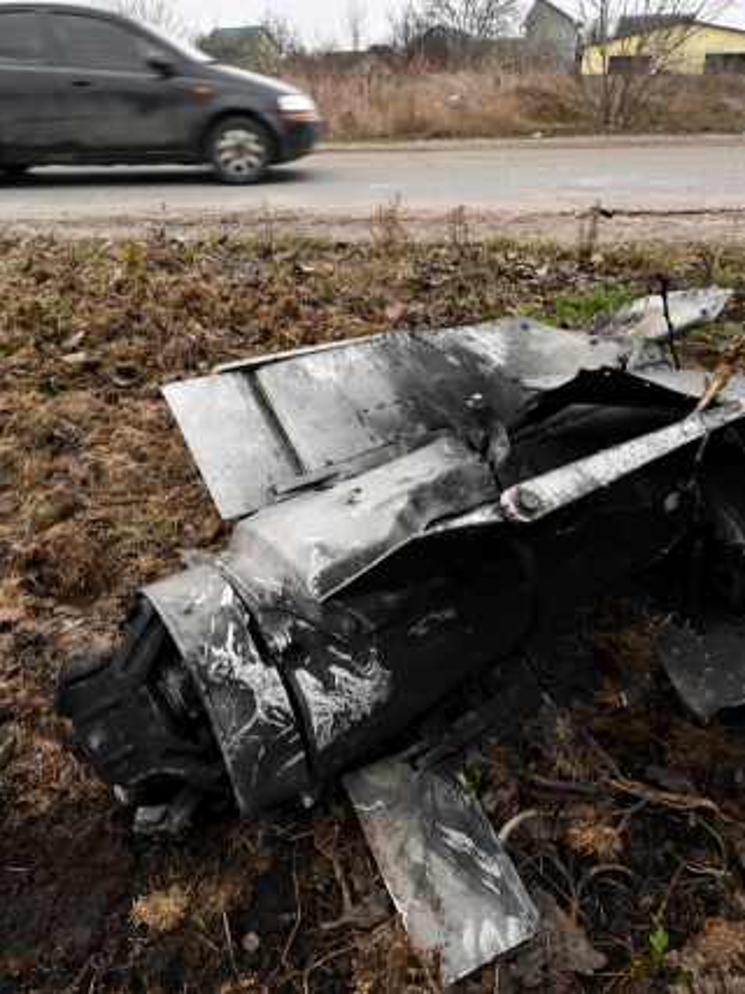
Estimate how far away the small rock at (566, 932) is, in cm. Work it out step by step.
Opposite edges: (533, 887), (600, 969)
Real size ≈ 20.7 cm
Size in the image = √((600 − 533)² + (969 − 887)²) = 106 px
Focal length ≈ 700 px
Depth = focal length × real size ÷ size in the image = 700 × 20.7 ÷ 106 = 136.7 cm
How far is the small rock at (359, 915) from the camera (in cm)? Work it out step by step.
Opposite edges: (326, 932), (380, 896)
Real size ≈ 13.1 cm
Size in the image = √((380 − 326)² + (932 − 896)²) = 65 px
Depth = focal length × real size ÷ size in the image = 700 × 13.1 ÷ 65 = 141.1 cm
